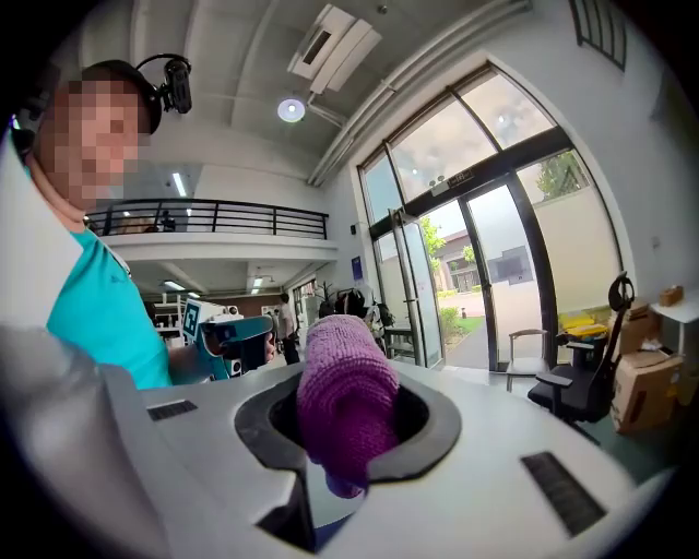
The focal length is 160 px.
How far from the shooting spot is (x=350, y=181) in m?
3.491

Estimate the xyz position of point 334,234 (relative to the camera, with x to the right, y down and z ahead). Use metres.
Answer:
(-0.433, -1.076, 4.017)

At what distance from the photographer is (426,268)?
2.401 m

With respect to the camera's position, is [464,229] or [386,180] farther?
[386,180]

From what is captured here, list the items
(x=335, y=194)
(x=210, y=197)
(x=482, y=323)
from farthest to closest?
(x=335, y=194), (x=210, y=197), (x=482, y=323)

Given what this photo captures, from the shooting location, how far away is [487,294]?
1.736m

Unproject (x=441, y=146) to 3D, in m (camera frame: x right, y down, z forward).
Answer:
(1.480, -2.156, 2.093)

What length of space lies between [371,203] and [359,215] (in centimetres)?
46.6

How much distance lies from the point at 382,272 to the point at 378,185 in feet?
6.316

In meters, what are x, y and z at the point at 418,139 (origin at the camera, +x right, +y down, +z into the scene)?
(1.245, -2.580, 2.412)

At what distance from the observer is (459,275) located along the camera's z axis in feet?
7.063

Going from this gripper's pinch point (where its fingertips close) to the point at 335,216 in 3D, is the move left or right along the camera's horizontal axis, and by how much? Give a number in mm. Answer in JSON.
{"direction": "left", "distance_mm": 399}

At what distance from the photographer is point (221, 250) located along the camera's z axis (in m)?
2.523

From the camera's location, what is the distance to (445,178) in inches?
80.35

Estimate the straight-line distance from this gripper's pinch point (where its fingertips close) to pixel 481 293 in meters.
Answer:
2.514

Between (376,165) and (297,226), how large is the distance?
2330 mm

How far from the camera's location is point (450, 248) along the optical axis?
2.237 metres

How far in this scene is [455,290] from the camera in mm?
2203

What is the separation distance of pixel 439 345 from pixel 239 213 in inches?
178.58

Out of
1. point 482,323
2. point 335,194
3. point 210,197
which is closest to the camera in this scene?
point 482,323

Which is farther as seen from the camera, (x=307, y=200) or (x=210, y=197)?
(x=307, y=200)

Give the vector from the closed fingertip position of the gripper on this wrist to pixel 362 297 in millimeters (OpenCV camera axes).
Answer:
(191, 322, 2897)

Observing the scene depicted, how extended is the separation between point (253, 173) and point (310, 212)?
5.852ft

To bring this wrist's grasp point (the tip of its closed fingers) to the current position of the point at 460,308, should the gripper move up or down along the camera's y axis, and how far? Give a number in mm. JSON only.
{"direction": "down", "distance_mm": 408}

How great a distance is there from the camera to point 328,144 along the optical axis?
3968mm

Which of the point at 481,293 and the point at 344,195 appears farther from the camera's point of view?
the point at 344,195

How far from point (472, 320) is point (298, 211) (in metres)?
4.164
